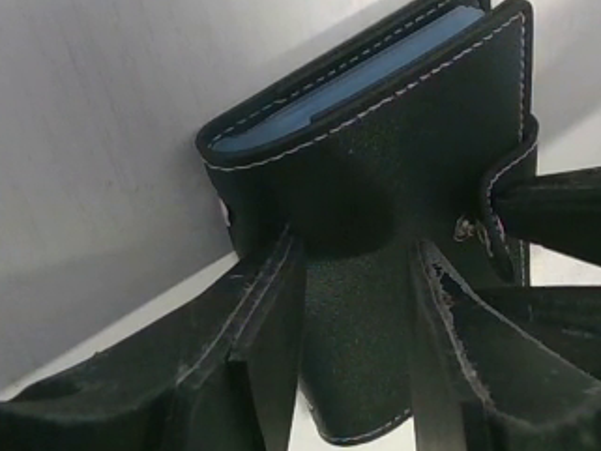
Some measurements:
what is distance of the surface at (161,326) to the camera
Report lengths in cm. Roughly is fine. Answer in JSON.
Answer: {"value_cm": 10}
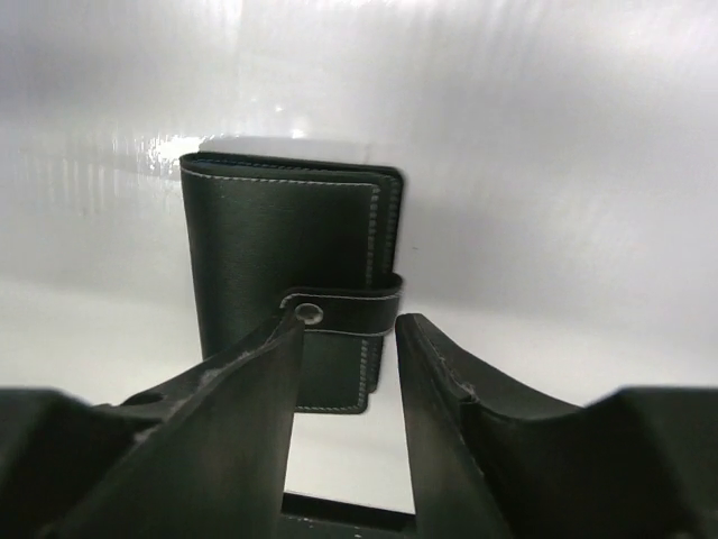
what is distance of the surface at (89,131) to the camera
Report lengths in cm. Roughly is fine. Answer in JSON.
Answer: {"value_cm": 15}
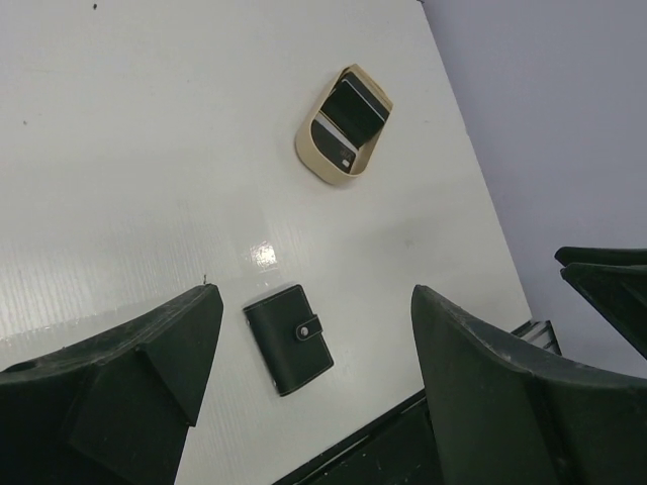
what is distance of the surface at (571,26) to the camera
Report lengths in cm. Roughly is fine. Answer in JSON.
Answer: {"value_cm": 66}
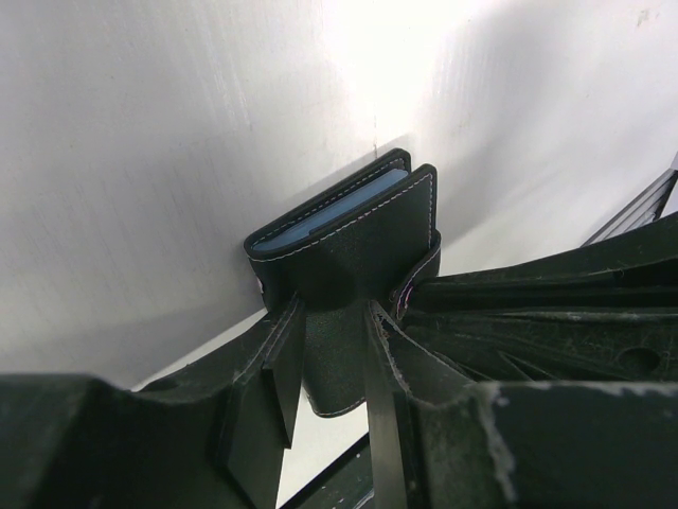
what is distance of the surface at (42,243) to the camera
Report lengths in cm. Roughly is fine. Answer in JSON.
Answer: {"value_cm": 10}
